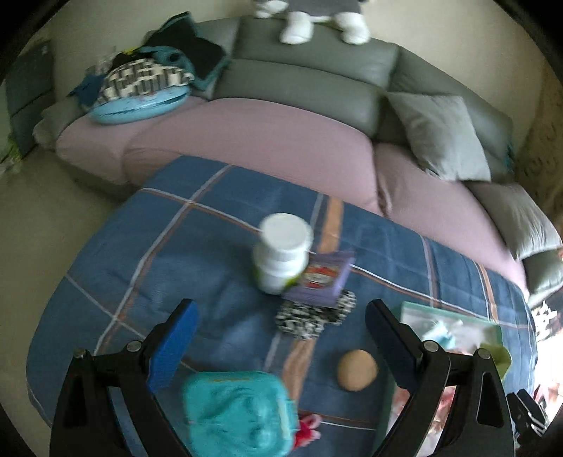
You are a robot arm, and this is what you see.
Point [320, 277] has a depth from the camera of 24 centimeters.
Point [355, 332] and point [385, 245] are 17 centimeters apart.
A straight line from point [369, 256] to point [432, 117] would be 67 centimeters long.
